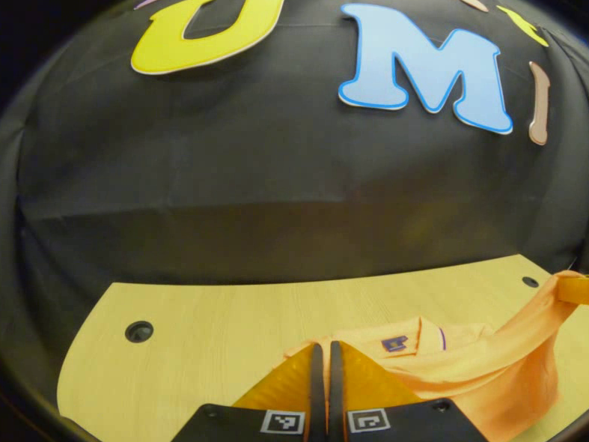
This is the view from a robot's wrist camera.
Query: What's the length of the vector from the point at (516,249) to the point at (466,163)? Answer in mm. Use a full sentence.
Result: As the crow flies, the point at (516,249) to the point at (466,163) is 437 mm.
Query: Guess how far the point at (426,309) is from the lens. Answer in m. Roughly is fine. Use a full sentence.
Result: The camera sees the point at (426,309) at a depth of 0.37 m.
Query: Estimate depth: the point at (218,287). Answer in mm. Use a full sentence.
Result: The point at (218,287) is at a depth of 455 mm.
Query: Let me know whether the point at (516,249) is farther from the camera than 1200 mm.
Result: No
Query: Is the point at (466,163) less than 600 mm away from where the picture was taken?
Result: Yes
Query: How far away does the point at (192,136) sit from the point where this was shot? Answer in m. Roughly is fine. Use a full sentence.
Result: The point at (192,136) appears at a camera distance of 0.37 m.
